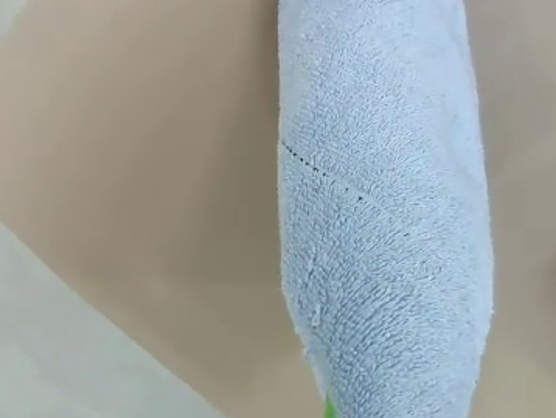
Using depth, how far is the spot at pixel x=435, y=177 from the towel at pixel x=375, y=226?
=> ~2.2 cm
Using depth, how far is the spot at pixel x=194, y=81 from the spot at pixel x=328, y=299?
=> ~16.4 cm
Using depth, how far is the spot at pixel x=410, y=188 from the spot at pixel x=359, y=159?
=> ~1.5 cm
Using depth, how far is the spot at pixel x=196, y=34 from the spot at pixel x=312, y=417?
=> ~21.8 cm
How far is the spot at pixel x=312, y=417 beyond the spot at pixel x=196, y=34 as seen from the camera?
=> ~5.7 cm
